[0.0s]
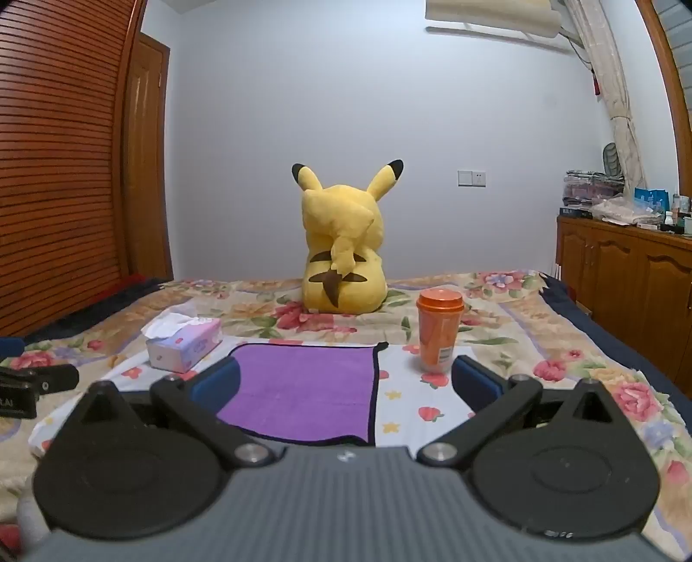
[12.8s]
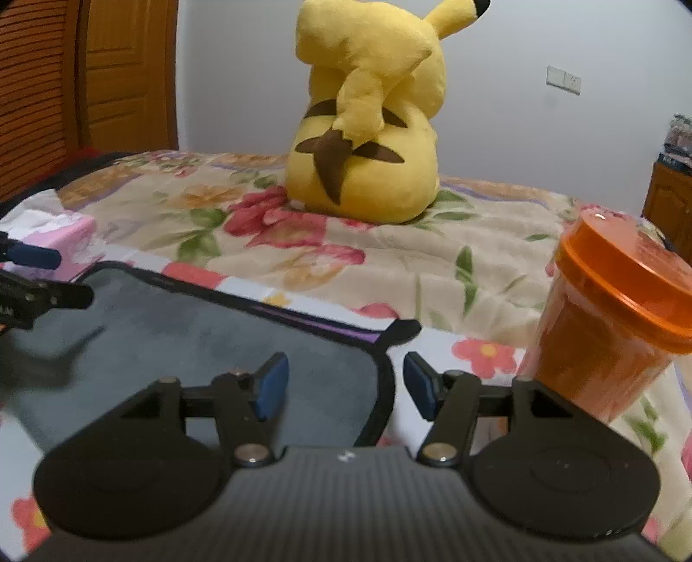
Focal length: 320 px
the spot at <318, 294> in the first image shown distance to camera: 85.9 cm.
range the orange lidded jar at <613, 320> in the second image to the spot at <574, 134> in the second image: 149.3 cm.
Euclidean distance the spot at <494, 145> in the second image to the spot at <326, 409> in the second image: 140.8 cm.
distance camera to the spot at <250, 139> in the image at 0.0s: 177.3 cm.
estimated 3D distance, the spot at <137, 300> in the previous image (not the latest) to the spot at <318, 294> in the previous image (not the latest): 61.4 cm.
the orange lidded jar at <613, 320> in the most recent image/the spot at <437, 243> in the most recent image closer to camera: The orange lidded jar at <613, 320> in the most recent image.
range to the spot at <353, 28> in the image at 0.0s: 153.2 cm.
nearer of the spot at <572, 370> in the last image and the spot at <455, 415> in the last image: The spot at <455, 415> in the last image.
